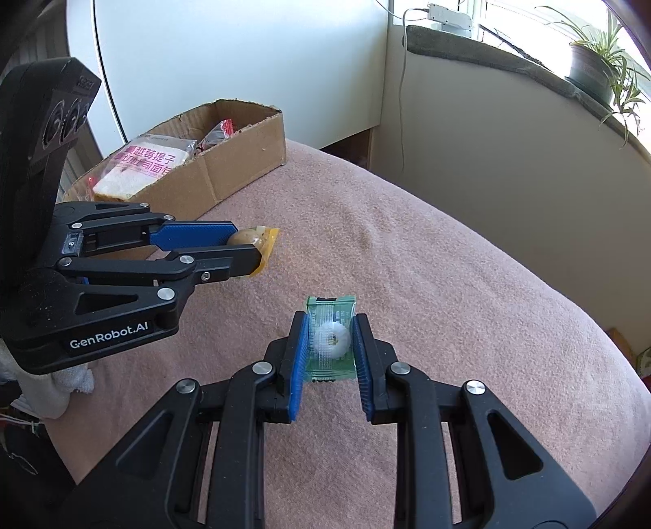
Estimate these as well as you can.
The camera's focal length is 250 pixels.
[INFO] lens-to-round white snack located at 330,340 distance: 11.0 cm
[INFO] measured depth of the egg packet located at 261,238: 14.0 cm
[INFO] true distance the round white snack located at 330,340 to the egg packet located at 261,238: 7.0 cm
